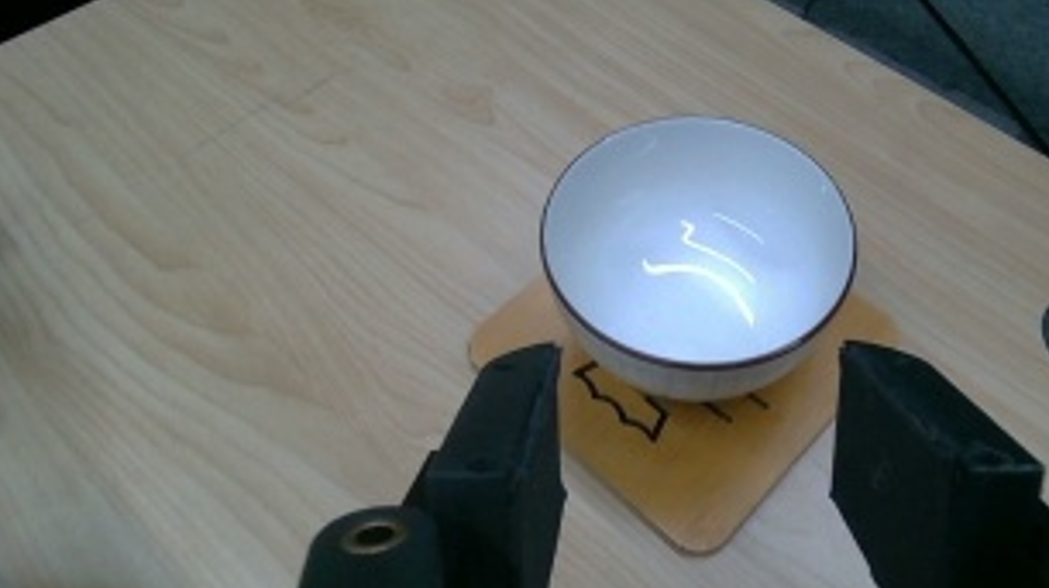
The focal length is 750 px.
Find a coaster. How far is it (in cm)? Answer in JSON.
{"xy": [693, 459], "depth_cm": 29.6}
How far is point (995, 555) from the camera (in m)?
0.07
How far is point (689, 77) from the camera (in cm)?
41.3
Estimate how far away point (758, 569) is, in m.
0.28
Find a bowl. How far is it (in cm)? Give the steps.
Position in the image: (696, 238)
Edge pixels: (568, 166), (814, 336)
Size in pixels = √((814 − 568)² + (336 − 166)²) = 299 px
Physical size ≈ 11.1 cm
Depth = focal length × physical size / size in pixels = 750 × 11.1 / 299 = 27.8 cm
